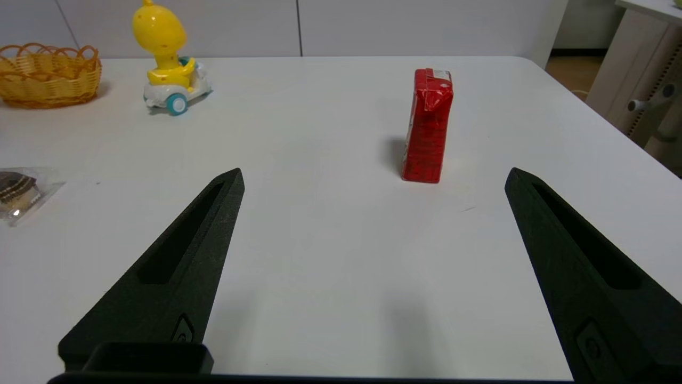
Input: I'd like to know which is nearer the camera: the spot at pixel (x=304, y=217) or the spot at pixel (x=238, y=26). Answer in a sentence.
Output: That's the spot at pixel (x=304, y=217).
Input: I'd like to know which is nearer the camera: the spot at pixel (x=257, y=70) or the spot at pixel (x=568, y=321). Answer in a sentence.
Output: That's the spot at pixel (x=568, y=321).
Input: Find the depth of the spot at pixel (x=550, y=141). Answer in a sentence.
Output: I'd say 404 millimeters.
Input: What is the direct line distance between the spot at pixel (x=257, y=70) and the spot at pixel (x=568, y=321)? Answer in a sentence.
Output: My estimate is 601 millimeters.
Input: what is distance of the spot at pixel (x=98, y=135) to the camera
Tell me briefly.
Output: Roughly 425 millimeters.
